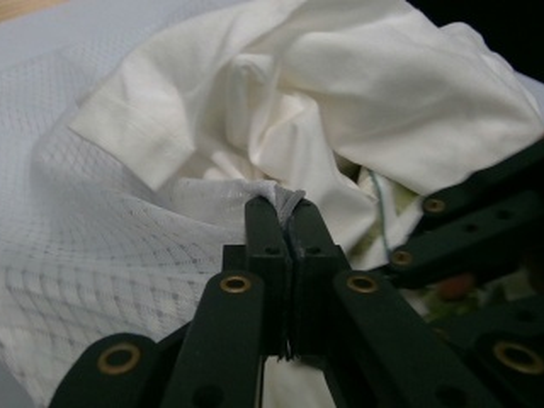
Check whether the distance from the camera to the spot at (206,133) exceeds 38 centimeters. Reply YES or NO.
NO
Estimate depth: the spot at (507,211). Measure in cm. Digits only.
10.3
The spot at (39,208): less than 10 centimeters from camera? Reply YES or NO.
NO
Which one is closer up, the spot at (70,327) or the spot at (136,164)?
spot at (70,327)
